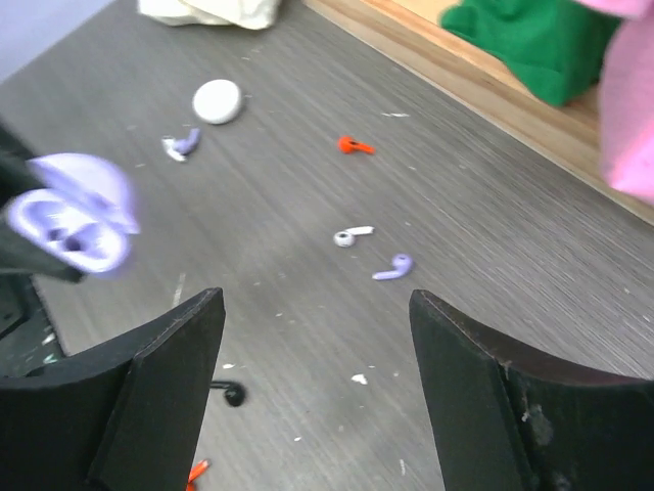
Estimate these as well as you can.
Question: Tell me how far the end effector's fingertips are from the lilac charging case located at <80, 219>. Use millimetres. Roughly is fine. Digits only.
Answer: 100

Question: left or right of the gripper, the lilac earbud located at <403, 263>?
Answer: right

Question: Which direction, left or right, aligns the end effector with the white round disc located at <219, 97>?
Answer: left

